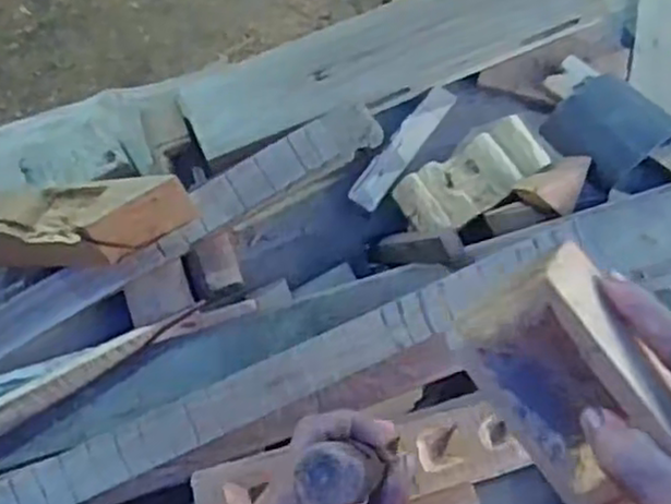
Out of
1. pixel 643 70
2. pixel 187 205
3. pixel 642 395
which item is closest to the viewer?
pixel 642 395

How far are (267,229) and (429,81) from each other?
23.5 cm

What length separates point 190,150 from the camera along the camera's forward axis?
0.804m

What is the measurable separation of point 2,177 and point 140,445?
14.35 inches

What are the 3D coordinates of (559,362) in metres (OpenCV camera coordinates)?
(0.105, 0.052, 0.361)

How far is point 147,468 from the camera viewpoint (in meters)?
0.612

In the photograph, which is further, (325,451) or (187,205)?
(187,205)

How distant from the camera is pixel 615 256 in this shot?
2.304 ft

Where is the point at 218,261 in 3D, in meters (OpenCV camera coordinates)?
(-0.113, 0.009, 0.758)

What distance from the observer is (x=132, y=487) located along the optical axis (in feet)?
2.068

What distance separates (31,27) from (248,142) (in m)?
1.251

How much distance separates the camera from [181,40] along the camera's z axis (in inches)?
67.66

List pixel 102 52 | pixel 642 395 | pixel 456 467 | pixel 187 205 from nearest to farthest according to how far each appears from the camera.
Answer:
pixel 642 395, pixel 456 467, pixel 187 205, pixel 102 52

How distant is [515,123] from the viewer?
778 mm

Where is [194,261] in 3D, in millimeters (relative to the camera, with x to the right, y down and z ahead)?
(-136, 9, 757)

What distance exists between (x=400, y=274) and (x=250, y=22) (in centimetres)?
119.3

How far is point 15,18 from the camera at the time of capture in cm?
182.5

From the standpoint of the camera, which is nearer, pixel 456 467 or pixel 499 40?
pixel 456 467

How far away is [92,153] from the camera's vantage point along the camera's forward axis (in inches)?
31.43

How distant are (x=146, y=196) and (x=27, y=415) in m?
0.208

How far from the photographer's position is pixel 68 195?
2.402ft

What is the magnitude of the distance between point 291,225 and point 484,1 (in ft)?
1.095
